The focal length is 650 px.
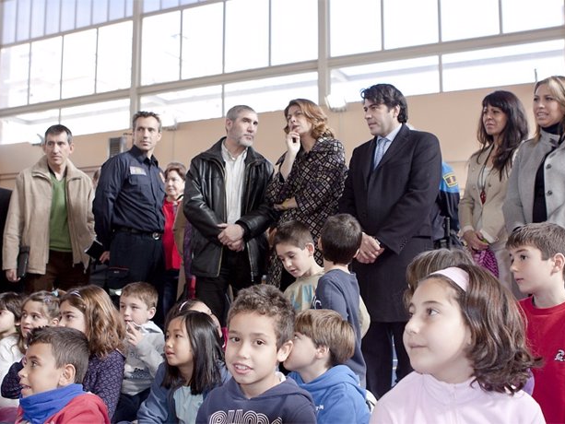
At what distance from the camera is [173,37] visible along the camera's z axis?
11.0m

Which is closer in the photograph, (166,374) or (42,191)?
(166,374)

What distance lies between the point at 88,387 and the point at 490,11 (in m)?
7.43

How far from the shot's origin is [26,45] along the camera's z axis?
41.2 feet

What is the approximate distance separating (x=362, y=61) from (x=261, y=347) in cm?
773

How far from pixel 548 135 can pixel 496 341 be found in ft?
6.18

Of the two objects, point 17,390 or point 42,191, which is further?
point 42,191

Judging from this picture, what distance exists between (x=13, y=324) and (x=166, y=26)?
8157 millimetres

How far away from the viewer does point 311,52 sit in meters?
9.66

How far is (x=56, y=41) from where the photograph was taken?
12.2m

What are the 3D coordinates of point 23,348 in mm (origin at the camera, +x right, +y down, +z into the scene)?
(-1376, 727, 3411)

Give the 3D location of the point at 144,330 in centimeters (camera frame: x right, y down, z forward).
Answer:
(-75, 64, 349)

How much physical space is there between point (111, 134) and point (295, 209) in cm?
806

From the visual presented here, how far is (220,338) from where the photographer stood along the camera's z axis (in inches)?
114

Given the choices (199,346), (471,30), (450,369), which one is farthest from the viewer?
(471,30)

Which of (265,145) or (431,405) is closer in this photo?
(431,405)

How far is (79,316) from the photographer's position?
3157mm

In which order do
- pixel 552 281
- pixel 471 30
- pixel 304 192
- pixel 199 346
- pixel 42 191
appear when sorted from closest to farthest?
pixel 552 281 → pixel 199 346 → pixel 304 192 → pixel 42 191 → pixel 471 30

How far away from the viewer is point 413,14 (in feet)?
29.6

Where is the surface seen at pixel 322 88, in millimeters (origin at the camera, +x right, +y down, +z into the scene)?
(576, -1790, 9399)

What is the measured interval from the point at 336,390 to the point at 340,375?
0.23 feet

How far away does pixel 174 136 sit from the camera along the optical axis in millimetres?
10477

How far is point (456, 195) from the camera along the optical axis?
3.57 metres
